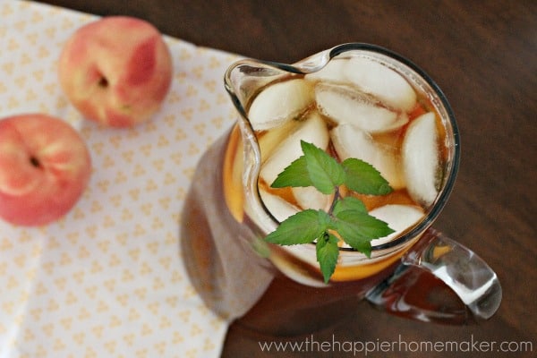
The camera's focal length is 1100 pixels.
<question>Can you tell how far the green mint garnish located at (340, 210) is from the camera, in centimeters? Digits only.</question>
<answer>54.9</answer>
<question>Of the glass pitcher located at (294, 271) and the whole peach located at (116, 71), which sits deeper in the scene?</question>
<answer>whole peach</answer>
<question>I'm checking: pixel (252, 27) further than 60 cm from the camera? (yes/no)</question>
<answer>yes</answer>
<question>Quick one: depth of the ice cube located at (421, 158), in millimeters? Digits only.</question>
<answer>587</answer>
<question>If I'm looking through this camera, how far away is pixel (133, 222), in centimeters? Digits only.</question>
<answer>78.6</answer>
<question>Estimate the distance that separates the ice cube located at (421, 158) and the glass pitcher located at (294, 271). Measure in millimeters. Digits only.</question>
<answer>93</answer>
